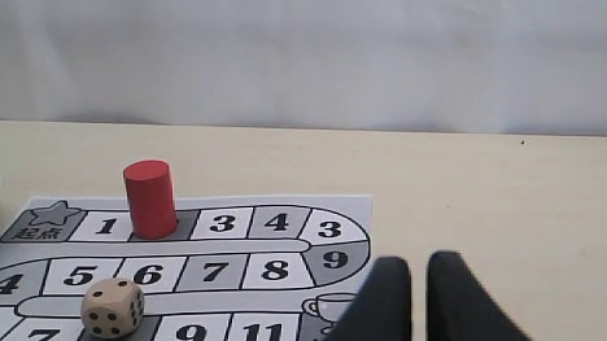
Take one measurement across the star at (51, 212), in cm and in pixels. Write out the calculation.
True span: about 3.7 cm
Opposite edges: (30, 212), (75, 214)
Apparent span = sqrt((75 - 30)^2 + (214 - 212)^2) = 45 px
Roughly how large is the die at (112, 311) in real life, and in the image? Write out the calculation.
True span: about 3.7 cm
Opposite edges: (112, 278), (112, 337)
Apparent span = 337 - 278 = 59 px
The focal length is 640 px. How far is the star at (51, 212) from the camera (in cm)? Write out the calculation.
Distance = focal length * true span / apparent span = 640 * 3.7 / 45 = 52.6 cm
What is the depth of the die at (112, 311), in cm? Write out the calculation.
Distance = focal length * true span / apparent span = 640 * 3.7 / 59 = 40.1 cm
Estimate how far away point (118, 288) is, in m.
0.41
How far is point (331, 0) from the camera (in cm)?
65.3
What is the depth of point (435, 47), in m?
0.68
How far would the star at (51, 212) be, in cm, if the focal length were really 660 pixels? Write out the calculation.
Distance = focal length * true span / apparent span = 660 * 3.7 / 45 = 54.3 cm
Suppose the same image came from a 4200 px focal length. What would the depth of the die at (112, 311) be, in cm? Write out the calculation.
Distance = focal length * true span / apparent span = 4200 * 3.7 / 59 = 263.4 cm
